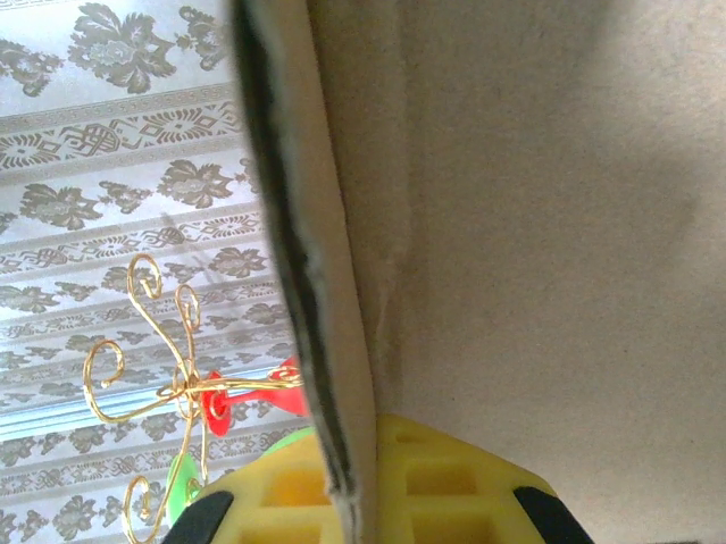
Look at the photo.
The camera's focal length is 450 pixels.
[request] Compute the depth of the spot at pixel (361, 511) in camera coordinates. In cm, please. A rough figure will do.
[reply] The camera is 6 centimetres from the spot at pixel (361, 511).
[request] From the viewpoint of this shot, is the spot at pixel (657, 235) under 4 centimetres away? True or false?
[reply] false
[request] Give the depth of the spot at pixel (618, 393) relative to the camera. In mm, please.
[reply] Around 127 millimetres.
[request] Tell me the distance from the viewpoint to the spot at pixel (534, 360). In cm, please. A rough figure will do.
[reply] Approximately 12 centimetres.
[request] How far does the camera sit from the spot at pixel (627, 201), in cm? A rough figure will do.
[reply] Estimated at 10 centimetres.
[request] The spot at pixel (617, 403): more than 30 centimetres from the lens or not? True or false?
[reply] false
